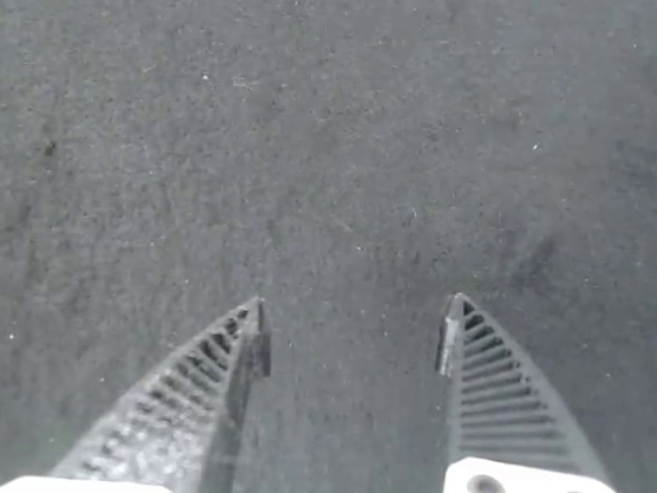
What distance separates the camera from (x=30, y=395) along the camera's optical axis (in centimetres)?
18.1

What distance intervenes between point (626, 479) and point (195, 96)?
0.188m

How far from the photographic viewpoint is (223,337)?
0.379ft

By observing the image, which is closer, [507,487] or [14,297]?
[507,487]

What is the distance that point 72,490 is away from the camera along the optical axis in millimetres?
76

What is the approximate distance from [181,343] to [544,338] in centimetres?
11.6

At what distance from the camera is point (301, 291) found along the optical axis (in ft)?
0.588

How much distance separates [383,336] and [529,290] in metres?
0.048

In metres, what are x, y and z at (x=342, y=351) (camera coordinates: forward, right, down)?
(0.173, 0.004, 0.034)

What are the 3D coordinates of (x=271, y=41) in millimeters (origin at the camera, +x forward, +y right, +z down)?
(203, -22, -77)

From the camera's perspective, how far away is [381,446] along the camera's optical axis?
165 millimetres

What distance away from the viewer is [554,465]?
8.4cm

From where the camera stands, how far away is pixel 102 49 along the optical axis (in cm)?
21.2

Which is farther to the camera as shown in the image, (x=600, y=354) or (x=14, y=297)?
(x=14, y=297)

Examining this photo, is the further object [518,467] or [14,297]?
[14,297]

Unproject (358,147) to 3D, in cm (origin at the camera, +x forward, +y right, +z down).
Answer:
(18.9, 1.1, -3.5)

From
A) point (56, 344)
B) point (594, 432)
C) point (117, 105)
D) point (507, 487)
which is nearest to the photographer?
point (507, 487)

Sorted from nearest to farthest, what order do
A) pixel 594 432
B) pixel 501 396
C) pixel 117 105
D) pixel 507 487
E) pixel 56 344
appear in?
pixel 507 487 < pixel 501 396 < pixel 594 432 < pixel 56 344 < pixel 117 105

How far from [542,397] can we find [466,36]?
14.3 centimetres

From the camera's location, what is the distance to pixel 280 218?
18.6 centimetres

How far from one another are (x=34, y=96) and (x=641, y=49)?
22.4 cm

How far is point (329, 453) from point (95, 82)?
0.533ft

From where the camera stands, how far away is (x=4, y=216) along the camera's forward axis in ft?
0.650
